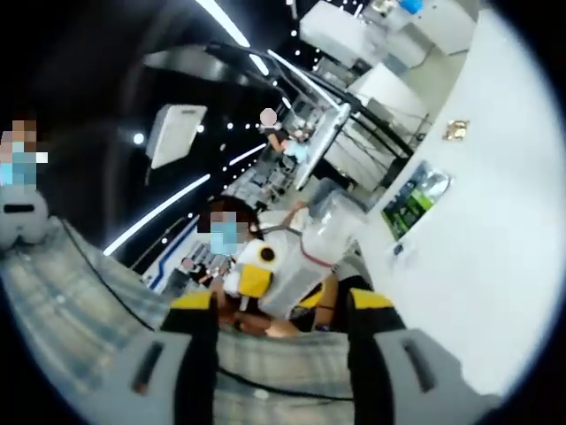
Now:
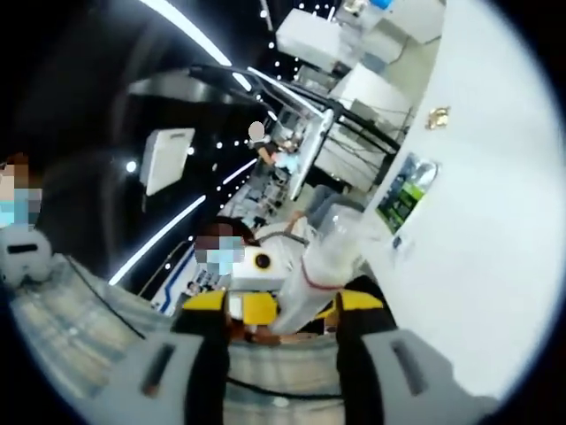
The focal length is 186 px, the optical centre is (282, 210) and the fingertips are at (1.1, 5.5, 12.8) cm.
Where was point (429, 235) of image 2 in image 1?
[433, 244]
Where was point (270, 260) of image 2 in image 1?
[274, 255]
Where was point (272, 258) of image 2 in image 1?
[277, 253]
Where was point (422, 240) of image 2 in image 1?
[425, 248]
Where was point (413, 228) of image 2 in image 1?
[418, 237]
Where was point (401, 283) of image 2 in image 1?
[399, 289]
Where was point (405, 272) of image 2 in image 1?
[405, 279]
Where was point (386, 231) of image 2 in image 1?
[388, 236]
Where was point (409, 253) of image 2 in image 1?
[411, 262]
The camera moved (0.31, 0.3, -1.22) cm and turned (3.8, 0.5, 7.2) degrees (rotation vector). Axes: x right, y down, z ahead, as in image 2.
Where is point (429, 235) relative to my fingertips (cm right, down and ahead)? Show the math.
In image 1: (433, 244)
Lens distortion: too large to triangulate
Depth by eye ≈ 21.0 cm
Right of the camera ≈ 21.8 cm
Down from the camera ≈ 3.7 cm
From the fingertips = (right, down, depth) − fingertips = (21.8, 3.7, 21.0) − (1.1, 5.5, 12.8) = (20.7, -1.8, 8.2) cm
Between the fingers? no
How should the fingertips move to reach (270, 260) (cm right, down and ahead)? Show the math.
In image 1: (274, 255)
Lens distortion: small
Without the rotation = (274, 255) rotated by (-3.8, -0.5, -7.2) degrees = (279, 269)
Disparity in x = 279 − 270 = 9 px, too small to triangulate
Depth by eye ≈ 25.2 cm
Right of the camera ≈ -1.7 cm
Down from the camera ≈ 7.0 cm
From the fingertips = (right, down, depth) − fingertips = (-1.7, 7.0, 25.2) − (1.1, 5.5, 12.8) = (-2.8, 1.5, 12.4) cm
Between the fingers? no
